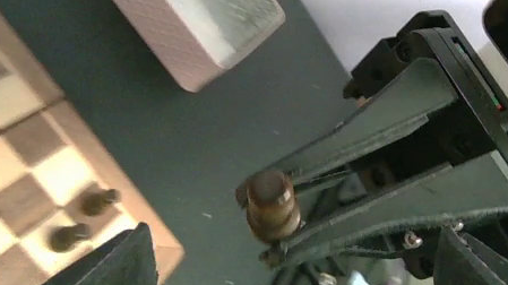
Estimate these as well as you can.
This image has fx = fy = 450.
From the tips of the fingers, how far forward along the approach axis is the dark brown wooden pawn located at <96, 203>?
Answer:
16 centimeters
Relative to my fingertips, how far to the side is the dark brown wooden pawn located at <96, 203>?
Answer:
13 centimeters left
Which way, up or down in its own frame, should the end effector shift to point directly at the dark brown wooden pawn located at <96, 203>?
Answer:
down
